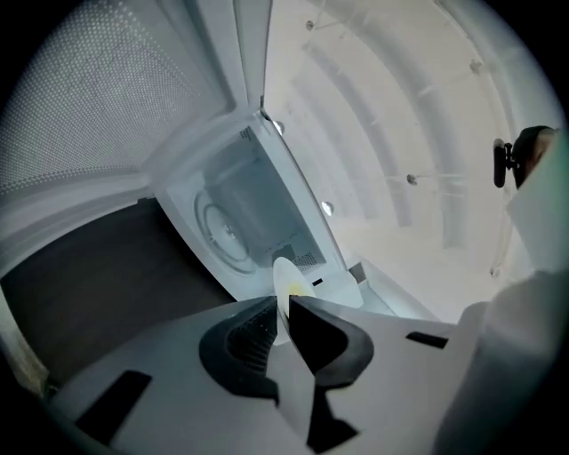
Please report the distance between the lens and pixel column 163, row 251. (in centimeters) 18.2
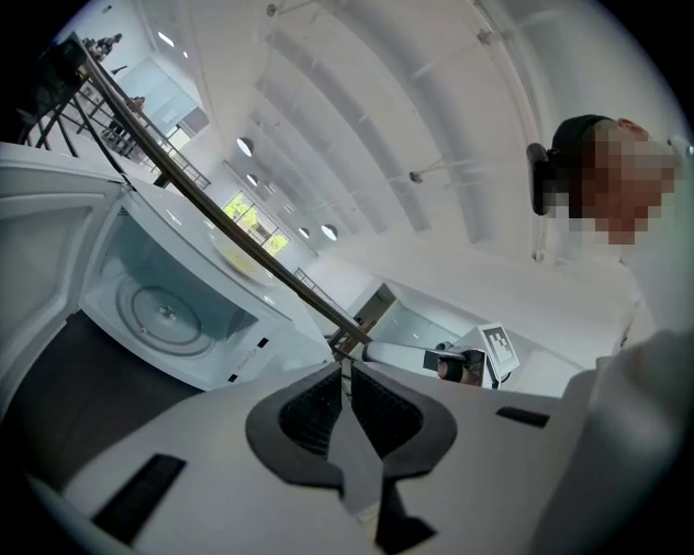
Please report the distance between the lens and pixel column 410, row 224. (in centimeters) 382.7
